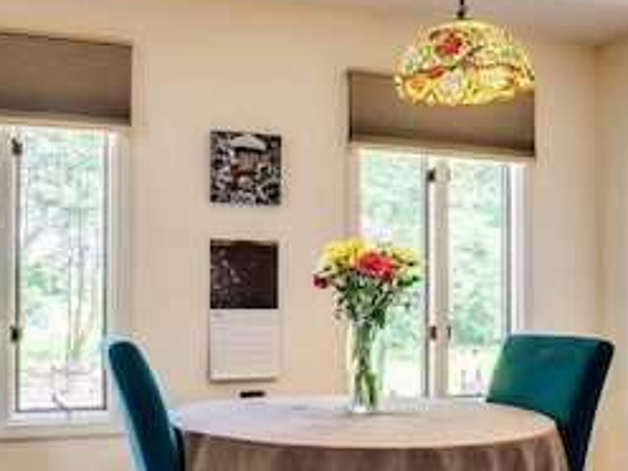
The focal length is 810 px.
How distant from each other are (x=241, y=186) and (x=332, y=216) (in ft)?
1.58

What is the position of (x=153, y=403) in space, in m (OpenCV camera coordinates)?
(-0.42, 0.44, 2.07)

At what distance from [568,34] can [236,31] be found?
1.83 meters

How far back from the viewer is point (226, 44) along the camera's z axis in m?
3.91

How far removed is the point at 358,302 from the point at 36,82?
190 cm

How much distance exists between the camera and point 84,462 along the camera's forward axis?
11.6 feet

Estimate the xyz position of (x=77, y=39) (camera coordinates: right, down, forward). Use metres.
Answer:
(-1.05, -0.86, 3.65)

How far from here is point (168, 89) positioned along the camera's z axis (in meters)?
3.80

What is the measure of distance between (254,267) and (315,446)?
1937 millimetres

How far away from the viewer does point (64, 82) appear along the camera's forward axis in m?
3.61

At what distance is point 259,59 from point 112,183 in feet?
3.04

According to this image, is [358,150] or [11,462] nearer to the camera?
[11,462]

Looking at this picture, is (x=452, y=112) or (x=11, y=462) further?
(x=452, y=112)

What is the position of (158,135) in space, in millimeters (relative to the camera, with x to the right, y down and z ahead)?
(-716, -449, 3756)

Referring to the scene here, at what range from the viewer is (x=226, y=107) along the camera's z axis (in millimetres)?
3883

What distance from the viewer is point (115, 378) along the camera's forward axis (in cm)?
209

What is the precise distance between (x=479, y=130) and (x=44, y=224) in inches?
88.5

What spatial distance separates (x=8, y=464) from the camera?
3.43 m

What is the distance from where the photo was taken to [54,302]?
142 inches

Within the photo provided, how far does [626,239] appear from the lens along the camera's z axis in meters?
4.43
